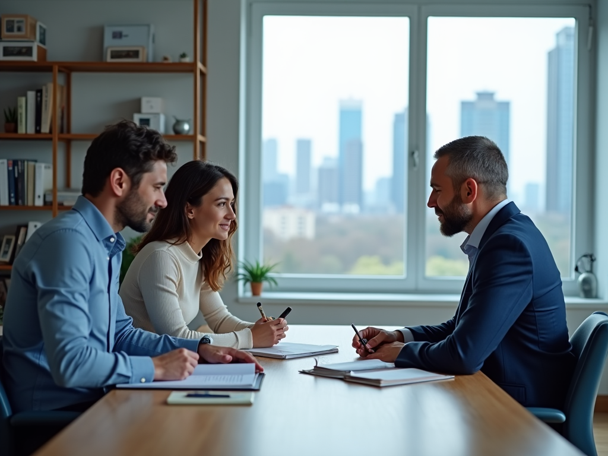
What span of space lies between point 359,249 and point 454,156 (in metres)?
2.20

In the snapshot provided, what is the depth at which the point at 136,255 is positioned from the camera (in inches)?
92.4

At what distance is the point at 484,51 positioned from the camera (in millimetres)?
4301

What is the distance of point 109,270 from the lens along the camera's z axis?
5.75 ft

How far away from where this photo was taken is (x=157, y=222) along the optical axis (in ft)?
8.02

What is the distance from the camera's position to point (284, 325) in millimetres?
2207

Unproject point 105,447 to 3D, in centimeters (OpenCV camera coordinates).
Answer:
(-35, 38, 119)

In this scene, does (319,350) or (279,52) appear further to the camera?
(279,52)

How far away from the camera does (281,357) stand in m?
2.03

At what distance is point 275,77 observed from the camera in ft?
14.3

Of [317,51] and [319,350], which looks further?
[317,51]

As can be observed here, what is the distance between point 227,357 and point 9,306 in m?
0.58

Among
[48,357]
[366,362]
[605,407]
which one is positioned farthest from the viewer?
[605,407]

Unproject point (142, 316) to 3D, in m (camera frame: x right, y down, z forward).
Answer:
(-0.54, 0.30, 2.29)

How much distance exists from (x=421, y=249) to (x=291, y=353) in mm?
2369

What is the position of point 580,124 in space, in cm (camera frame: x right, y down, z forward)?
(173, -64, 423)

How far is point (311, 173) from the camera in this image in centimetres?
439

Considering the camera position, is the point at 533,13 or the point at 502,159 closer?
the point at 502,159

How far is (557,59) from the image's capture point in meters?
4.29

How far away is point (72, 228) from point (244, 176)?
273cm

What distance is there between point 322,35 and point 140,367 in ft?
10.4

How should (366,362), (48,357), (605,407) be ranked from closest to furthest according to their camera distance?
(48,357), (366,362), (605,407)

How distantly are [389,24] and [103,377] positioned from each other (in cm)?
333
